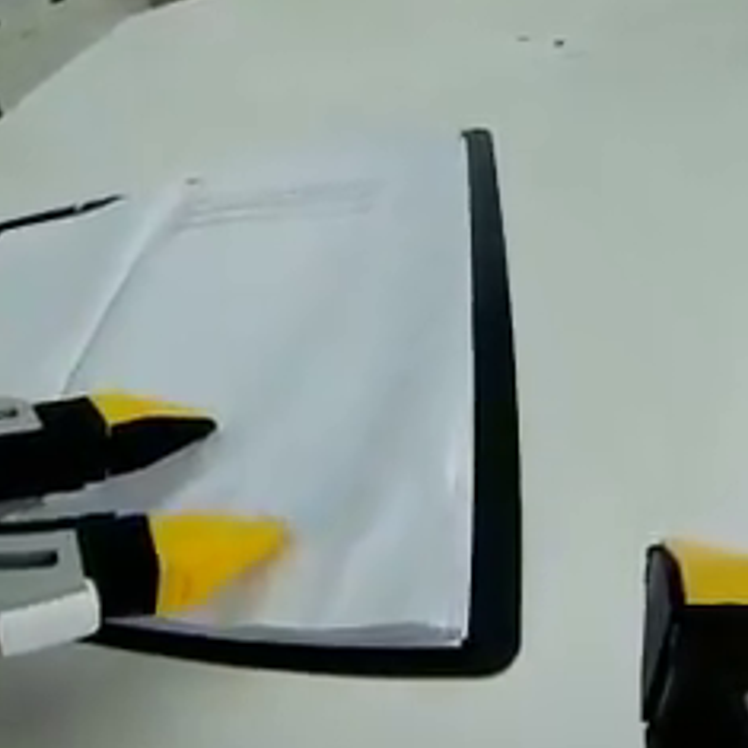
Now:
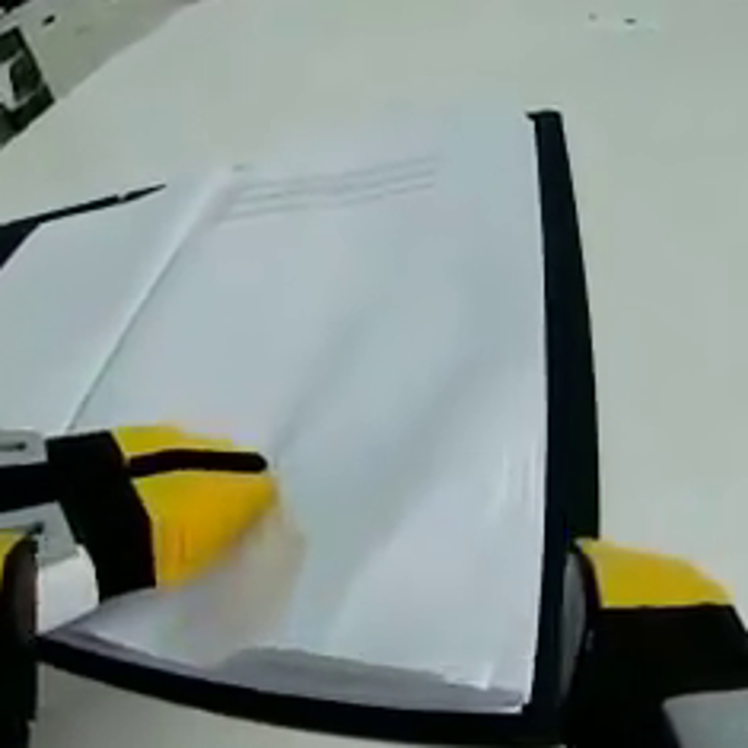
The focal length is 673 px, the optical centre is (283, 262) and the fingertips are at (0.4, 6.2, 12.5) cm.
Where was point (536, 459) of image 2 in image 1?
[466, 439]
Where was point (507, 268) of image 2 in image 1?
[439, 279]
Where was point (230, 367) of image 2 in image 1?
[192, 369]
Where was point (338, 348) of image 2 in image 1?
[290, 352]
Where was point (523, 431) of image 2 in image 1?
[456, 417]
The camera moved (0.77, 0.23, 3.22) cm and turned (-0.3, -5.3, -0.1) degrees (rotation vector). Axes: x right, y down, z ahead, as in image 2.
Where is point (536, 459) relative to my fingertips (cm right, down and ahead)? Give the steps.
In image 1: (466, 439)
Lens distortion: too large to triangulate
Depth ≈ 17.9 cm
Right of the camera ≈ 7.3 cm
Down from the camera ≈ 5.7 cm
Offset = (right, down, depth) - fingertips = (7.3, 5.7, 17.9) - (0.4, 6.2, 12.5) = (6.9, -0.5, 5.4) cm
If I closed now, would that point be between the fingertips? no
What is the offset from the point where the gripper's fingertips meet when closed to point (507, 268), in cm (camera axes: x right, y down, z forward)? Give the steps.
In image 1: (439, 279)
Lens distortion: small
Without the rotation = (439, 279) rotated by (0.3, 5.3, 0.1) degrees = (506, 276)
Disparity in y = 276 - 268 = 8 px, too small to triangulate
Depth ≈ 25.4 cm
Right of the camera ≈ 8.8 cm
Down from the camera ≈ 0.3 cm
Offset = (right, down, depth) - fingertips = (8.8, 0.3, 25.4) - (0.4, 6.2, 12.5) = (8.4, -5.9, 12.9) cm
If I closed now, would that point be between the fingertips? no
